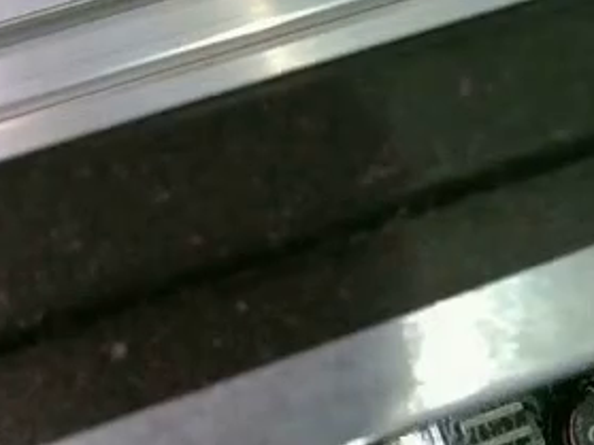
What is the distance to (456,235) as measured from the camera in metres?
0.04

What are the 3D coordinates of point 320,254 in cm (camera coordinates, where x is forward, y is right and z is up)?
(4.2, 0.1, -0.2)

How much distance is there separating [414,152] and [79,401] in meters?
0.02

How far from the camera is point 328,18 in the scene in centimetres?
23.7

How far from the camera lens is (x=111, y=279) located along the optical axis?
38mm

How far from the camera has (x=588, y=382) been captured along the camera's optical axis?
0.664 ft

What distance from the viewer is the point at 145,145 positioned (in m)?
0.04

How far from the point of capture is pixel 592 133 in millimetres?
46

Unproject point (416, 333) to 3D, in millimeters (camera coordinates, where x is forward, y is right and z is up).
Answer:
(42, 6, -5)

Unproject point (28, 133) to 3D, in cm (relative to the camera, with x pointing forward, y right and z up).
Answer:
(21.5, -7.0, 2.4)

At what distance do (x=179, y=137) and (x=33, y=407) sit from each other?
1.4 centimetres

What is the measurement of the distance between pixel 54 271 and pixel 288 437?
0.01 m

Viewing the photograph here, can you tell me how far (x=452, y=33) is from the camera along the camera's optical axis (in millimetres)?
45

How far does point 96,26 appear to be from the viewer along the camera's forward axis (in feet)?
0.73

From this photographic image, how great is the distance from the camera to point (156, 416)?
0.04 meters

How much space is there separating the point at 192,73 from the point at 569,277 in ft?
0.62
